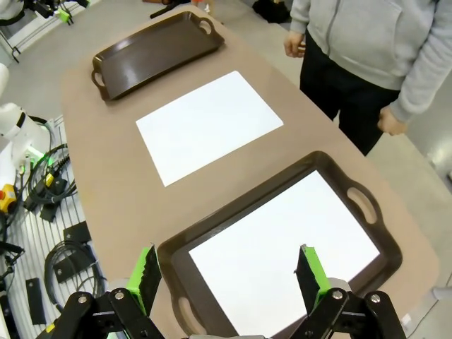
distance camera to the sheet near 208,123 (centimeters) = 58
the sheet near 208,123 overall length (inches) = 12
